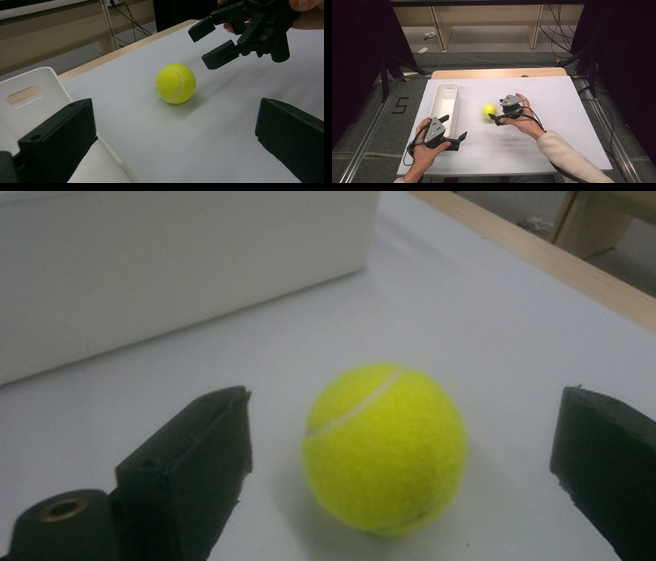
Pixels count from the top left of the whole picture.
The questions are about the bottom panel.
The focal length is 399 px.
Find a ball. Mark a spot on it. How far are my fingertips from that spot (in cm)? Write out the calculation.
Where the fingertips would meet: pixel (398, 404), depth: about 11.2 cm
Ball: pixel (386, 446), depth: about 13.4 cm
Ahead = object depth - fingertip depth = 13.4 - 11.2 = 2.2 cm
Right of the fingertips: about -0.2 cm
Down from the fingertips: about 1.5 cm
Straight-line distance = sqrt(ahead^2 + right^2 + down^2) = sqrt(2.2^2 + (-0.2)^2 + 1.5^2) = 2.7 cm
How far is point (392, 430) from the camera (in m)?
0.135
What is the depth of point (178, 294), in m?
0.228
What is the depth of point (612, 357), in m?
0.270
